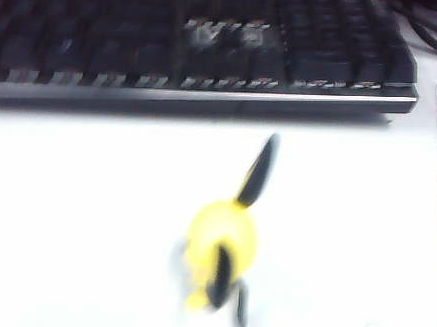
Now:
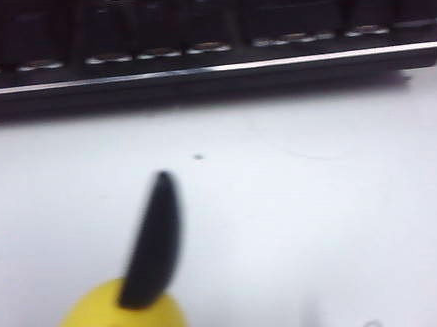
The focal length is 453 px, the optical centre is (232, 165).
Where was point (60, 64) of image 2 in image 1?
[166, 78]
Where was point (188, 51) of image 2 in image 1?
[251, 82]
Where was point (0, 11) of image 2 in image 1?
[131, 39]
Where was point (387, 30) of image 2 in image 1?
[380, 86]
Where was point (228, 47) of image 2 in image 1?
[277, 83]
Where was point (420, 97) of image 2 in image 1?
[396, 134]
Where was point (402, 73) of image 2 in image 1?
[387, 116]
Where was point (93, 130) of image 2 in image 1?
[176, 126]
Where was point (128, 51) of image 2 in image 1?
[211, 76]
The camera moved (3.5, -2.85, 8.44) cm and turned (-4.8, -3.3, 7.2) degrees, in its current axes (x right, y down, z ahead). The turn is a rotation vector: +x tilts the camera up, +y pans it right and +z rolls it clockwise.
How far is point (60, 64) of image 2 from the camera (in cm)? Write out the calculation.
Match in image 1: (166, 78)
Lens distortion: small
With the camera's turn undone = (166, 78) rotated by (4.8, 3.3, -7.2) degrees = (179, 46)
Shift in x = 179 - 60 = 119 px
Pixels from centre = 179 - 232 = -53 px
Depth = (focal length * move right - pixels from centre * move ahead) / shift = (453 * 3.5 - (-53) * 8.44) / 119 = (1585.5 - (-447.32)) / 119 = 2032.82 / 119 = 17.1 cm
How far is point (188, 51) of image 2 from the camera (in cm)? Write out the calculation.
Match in image 1: (251, 82)
Lens distortion: small
With the camera's turn undone = (251, 82) rotated by (4.8, 3.3, -7.2) degrees = (265, 38)
Shift in x = 265 - 188 = 77 px
Pixels from centre = 265 - 232 = 33 px
Depth = (focal length * move right - pixels from centre * move ahead) / shift = (453 * 3.5 - 33 * 8.44) / 77 = (1585.5 - 278.52) / 77 = 1306.98 / 77 = 17.0 cm
